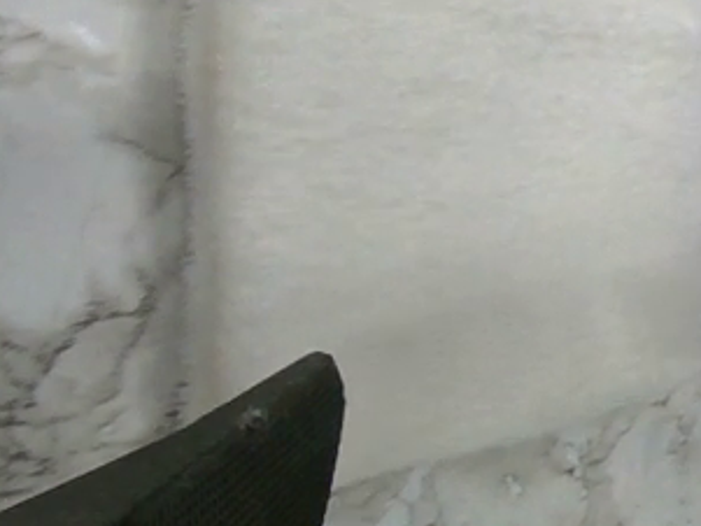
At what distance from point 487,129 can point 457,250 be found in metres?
0.031

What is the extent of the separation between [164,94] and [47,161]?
0.027 m

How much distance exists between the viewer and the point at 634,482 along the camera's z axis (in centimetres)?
31.4

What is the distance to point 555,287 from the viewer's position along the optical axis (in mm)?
276

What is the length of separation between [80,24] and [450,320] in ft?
0.356

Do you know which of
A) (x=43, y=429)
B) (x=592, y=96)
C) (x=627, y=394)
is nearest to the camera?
(x=43, y=429)

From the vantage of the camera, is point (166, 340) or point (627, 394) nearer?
point (166, 340)

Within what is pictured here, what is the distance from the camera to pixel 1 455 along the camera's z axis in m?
0.214

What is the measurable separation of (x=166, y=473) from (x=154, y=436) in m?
0.130

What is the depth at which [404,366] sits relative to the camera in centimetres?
25.4

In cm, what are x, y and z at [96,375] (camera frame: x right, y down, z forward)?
(-4.9, 2.3, 22.1)

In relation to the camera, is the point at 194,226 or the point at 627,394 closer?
the point at 194,226

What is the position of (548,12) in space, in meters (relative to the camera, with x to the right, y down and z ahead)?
(0.051, -0.065, 0.258)

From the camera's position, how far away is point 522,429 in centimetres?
27.2

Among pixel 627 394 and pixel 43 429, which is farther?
pixel 627 394

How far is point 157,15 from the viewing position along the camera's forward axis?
22.1 cm

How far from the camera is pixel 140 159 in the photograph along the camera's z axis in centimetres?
22.2

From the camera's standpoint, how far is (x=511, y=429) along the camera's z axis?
0.270 metres

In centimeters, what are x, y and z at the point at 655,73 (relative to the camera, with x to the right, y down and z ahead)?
(8.8, -5.6, 28.3)

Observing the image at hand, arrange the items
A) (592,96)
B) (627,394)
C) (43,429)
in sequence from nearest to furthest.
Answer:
(43,429) < (592,96) < (627,394)

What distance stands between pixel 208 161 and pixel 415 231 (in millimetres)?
53

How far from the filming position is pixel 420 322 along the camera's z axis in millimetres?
254

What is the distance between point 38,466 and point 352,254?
0.076m
